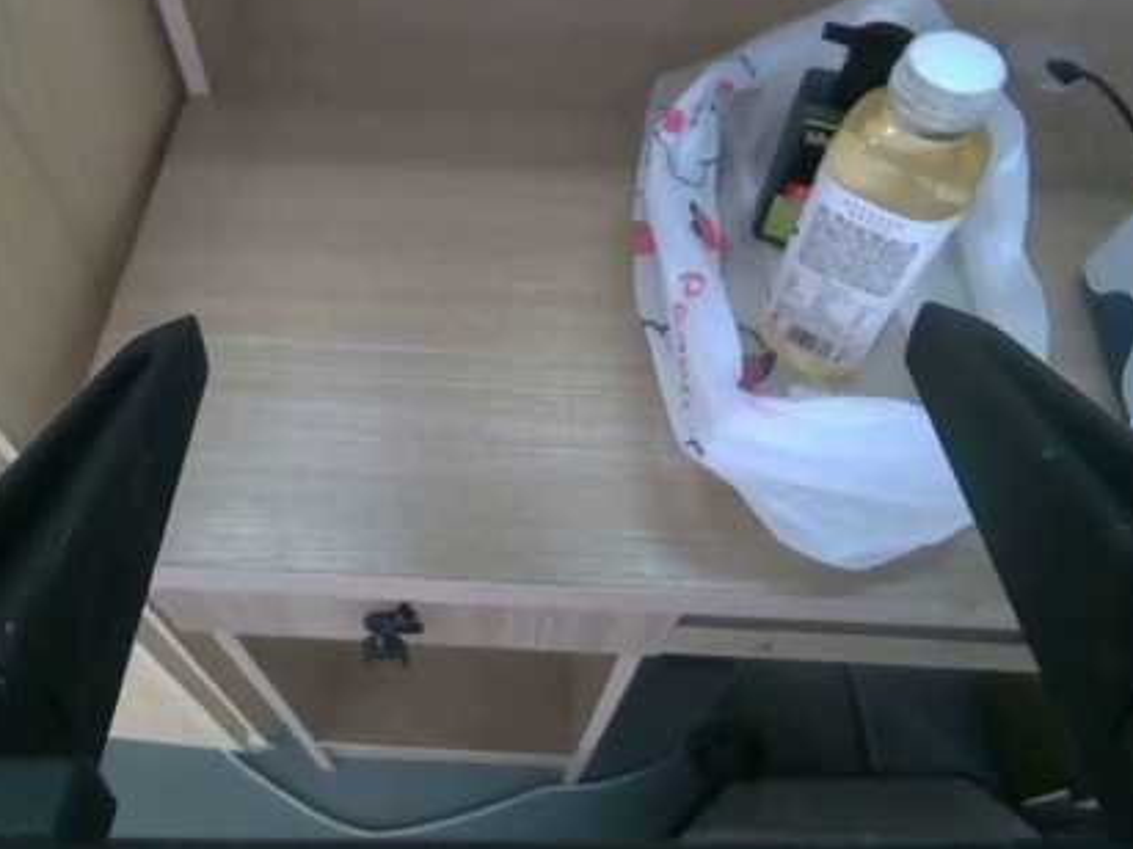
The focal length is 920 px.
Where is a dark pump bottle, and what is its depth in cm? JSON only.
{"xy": [875, 42], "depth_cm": 42.6}
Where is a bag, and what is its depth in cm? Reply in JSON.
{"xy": [833, 461], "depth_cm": 36.7}
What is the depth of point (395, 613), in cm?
45.0
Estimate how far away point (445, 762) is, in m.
1.024
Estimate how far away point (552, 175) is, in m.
0.551
